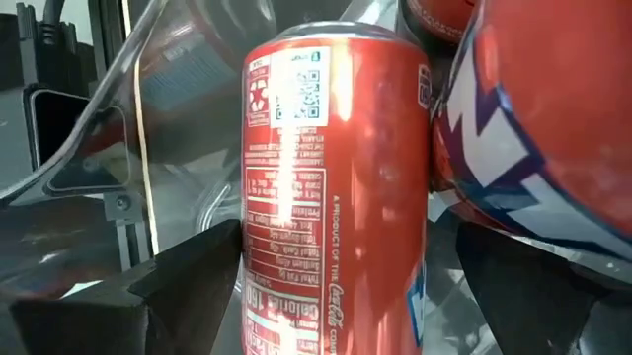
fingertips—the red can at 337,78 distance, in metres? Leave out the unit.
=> 0.053
